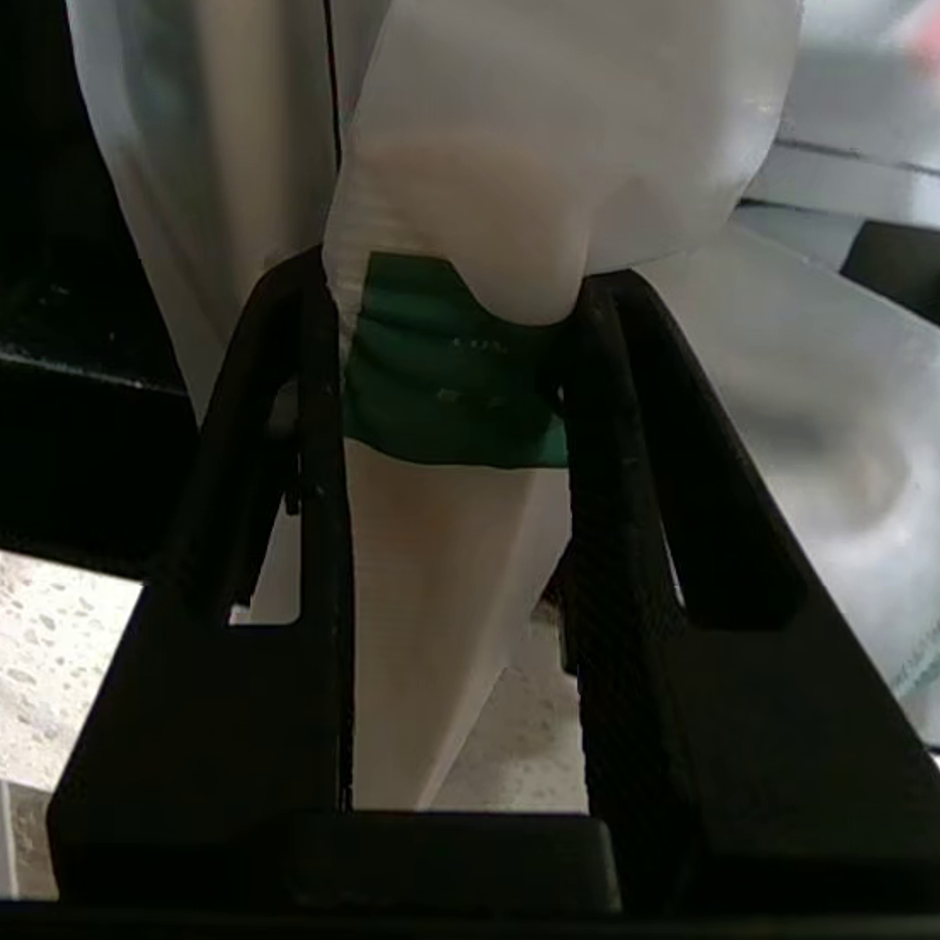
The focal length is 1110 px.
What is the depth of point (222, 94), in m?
0.161
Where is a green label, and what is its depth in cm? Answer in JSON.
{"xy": [447, 406], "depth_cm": 13.2}
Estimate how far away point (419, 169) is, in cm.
12.3
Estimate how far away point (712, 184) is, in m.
0.128
